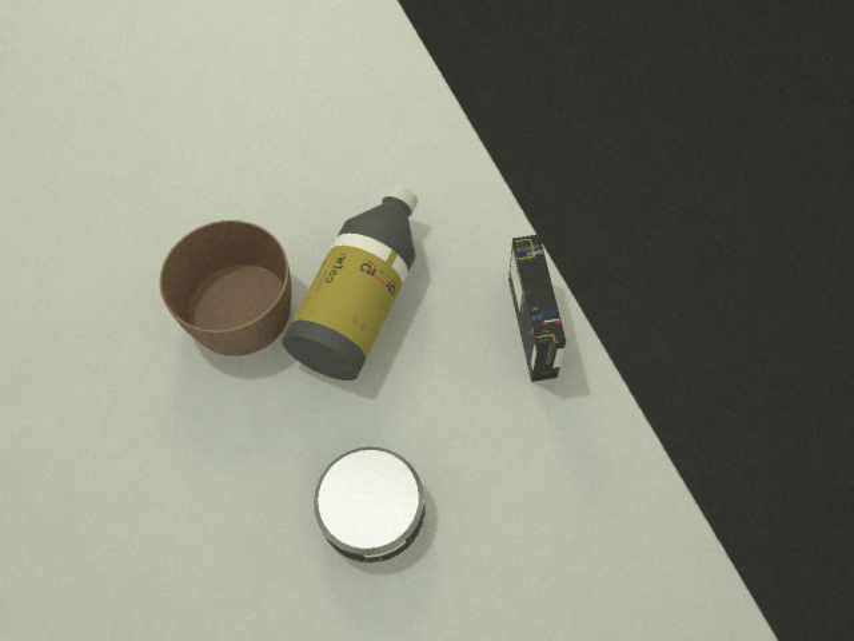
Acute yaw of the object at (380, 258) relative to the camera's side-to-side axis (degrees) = 67
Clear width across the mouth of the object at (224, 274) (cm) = 10
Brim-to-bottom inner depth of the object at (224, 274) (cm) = 6
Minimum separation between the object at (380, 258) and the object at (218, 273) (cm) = 1
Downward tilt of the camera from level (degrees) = 63
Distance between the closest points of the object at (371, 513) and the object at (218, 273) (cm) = 13
